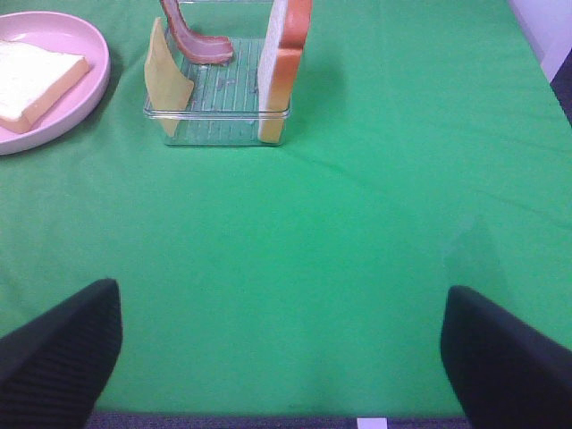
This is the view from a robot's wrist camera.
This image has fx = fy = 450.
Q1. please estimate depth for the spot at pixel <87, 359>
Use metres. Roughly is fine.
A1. 0.10 m

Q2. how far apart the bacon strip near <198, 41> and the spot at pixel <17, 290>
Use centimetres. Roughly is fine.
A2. 32 cm

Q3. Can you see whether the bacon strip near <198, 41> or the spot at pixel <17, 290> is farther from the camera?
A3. The bacon strip near <198, 41>

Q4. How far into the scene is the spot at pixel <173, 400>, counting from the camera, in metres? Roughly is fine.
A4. 0.31 m

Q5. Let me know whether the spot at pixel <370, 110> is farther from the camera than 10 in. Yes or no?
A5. Yes

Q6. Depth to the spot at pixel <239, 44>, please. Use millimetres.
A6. 524 mm

